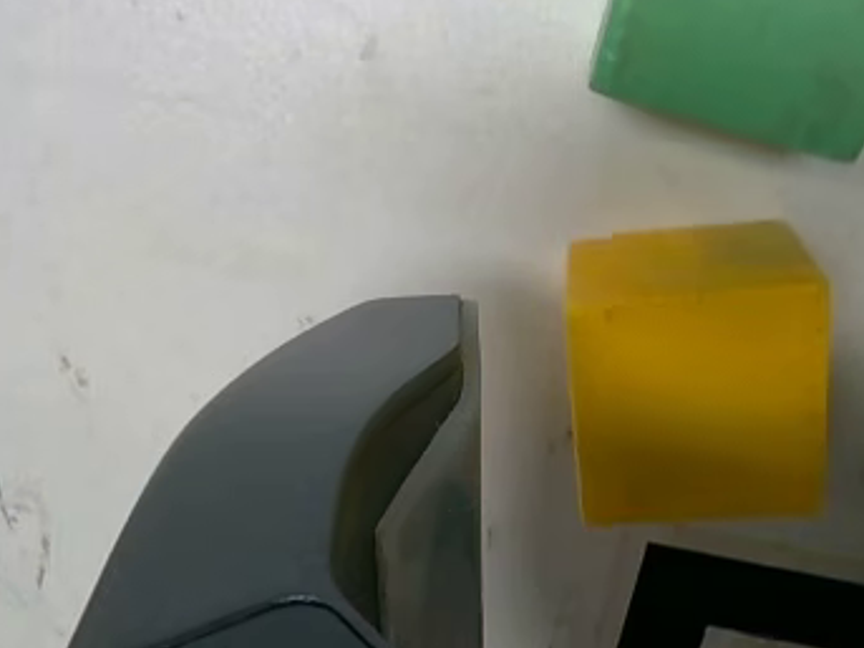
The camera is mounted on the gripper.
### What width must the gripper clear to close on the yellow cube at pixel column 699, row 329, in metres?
The yellow cube at pixel column 699, row 329: about 0.037m.

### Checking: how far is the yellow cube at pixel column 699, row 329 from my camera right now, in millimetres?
143mm or so.

